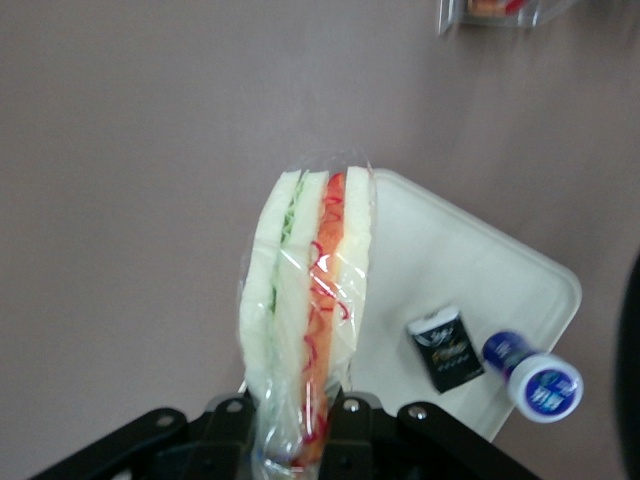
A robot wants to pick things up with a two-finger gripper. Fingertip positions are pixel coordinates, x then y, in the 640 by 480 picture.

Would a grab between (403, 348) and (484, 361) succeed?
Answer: No

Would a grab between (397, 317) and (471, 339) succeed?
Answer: No

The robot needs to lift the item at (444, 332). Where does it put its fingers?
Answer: [[398, 350], [473, 312]]

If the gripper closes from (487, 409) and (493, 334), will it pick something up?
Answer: No

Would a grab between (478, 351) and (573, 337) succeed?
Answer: No

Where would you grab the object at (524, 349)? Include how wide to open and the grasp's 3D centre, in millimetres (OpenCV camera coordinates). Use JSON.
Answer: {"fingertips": [[500, 404], [562, 345]], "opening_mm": 78, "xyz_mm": [188, 123, 348]}

